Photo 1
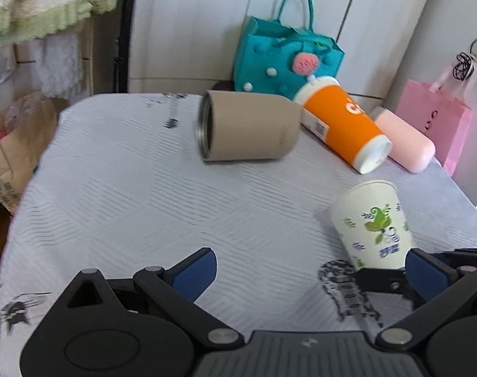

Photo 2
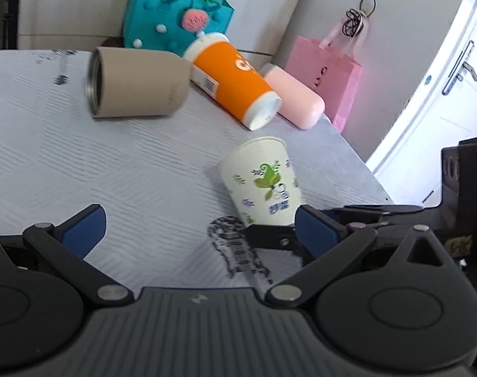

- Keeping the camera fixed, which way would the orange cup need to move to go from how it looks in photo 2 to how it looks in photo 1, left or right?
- right
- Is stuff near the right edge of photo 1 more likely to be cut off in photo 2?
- no
